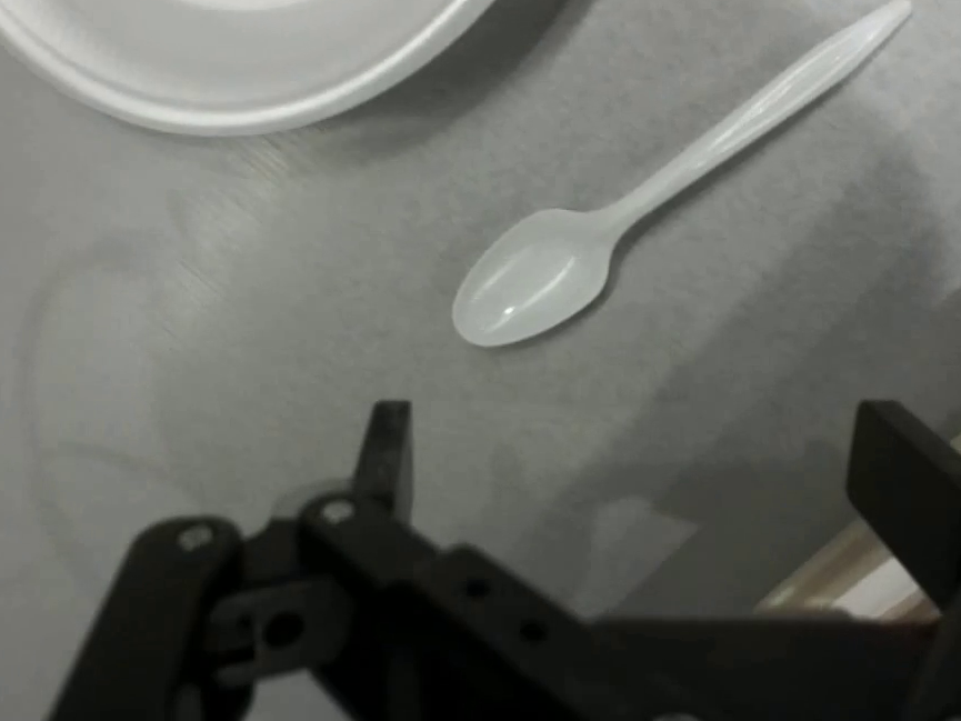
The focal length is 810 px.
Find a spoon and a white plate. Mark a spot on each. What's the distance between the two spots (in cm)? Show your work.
Spoon: pixel (538, 278), depth ≈ 23.4 cm
White plate: pixel (222, 28), depth ≈ 23.6 cm
Gap in the image plane ≈ 11.6 cm
Depth gap = 23.6 − 23.4 = 0.2 cm
Distance = √(gap in the image plane² + depth gap²) = √(11.6² + 0.2²) = 11.6 cm
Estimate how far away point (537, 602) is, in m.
0.090
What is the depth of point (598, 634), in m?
0.085
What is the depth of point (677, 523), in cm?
24.9
